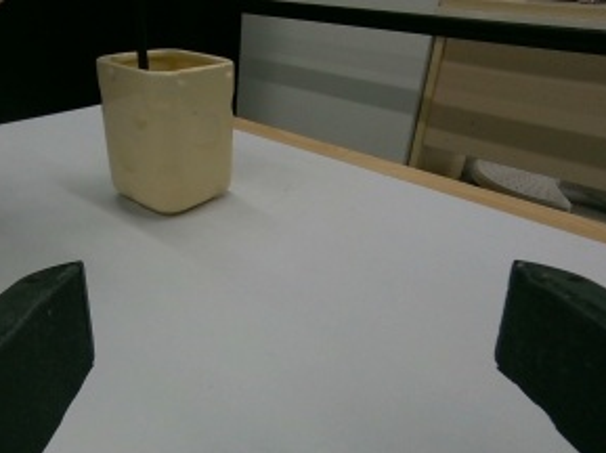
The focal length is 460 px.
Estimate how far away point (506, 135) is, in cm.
133.4
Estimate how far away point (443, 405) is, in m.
0.209
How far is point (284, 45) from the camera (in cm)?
162.7
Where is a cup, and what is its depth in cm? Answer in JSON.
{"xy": [166, 131], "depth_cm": 32.0}
